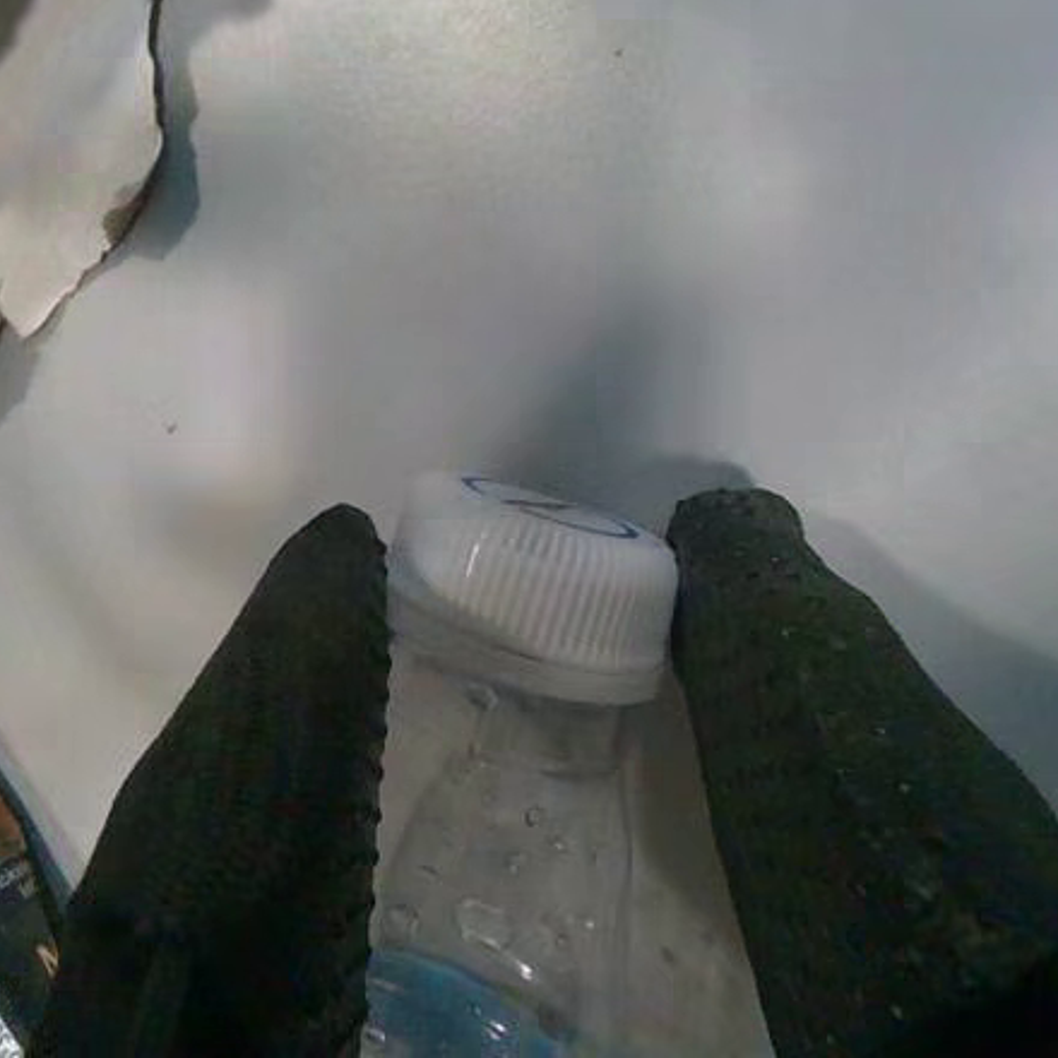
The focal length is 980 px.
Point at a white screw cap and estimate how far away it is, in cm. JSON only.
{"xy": [556, 583], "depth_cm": 9.1}
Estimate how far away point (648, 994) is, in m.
0.099
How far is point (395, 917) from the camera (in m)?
0.098
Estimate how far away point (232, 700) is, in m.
0.069
